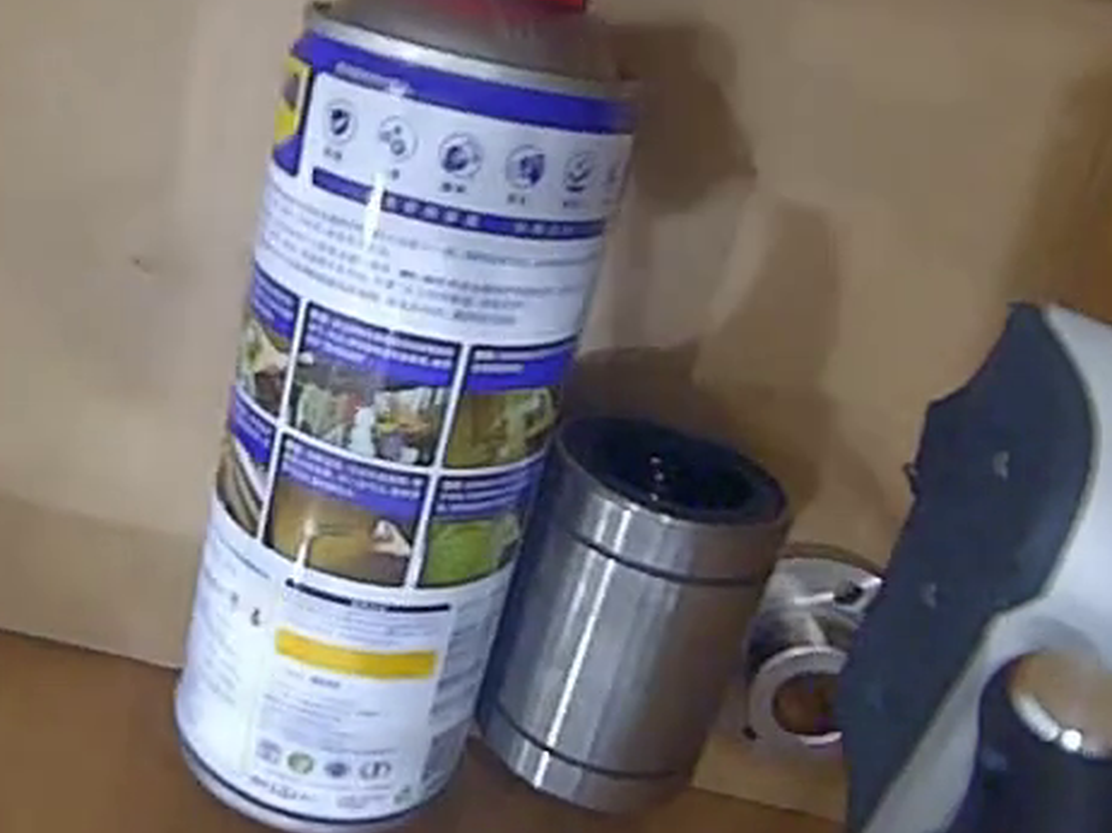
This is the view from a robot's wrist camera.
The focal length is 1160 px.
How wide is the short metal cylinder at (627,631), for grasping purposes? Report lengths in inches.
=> 1.9 in.
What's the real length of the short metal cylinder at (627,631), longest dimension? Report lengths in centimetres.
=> 8.0 cm.
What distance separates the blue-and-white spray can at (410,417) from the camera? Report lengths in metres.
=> 0.199 m.
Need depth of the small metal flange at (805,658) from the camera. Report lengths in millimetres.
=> 252 mm.
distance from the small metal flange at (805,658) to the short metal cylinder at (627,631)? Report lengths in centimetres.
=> 5.5 cm.
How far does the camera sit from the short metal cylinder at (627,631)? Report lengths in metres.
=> 0.223 m.
